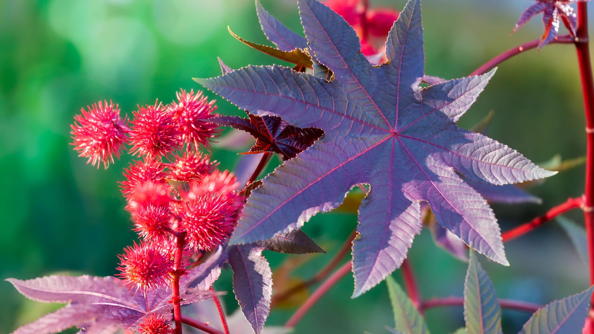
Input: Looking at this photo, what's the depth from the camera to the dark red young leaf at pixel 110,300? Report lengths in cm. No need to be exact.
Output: Roughly 22 cm.
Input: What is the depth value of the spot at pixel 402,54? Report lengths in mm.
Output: Looks like 230 mm.
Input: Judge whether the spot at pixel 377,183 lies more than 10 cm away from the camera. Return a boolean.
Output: True
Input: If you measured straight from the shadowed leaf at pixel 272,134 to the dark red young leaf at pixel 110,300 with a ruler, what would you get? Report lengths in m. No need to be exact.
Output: They're about 0.11 m apart.
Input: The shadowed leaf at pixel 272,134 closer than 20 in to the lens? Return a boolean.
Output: True
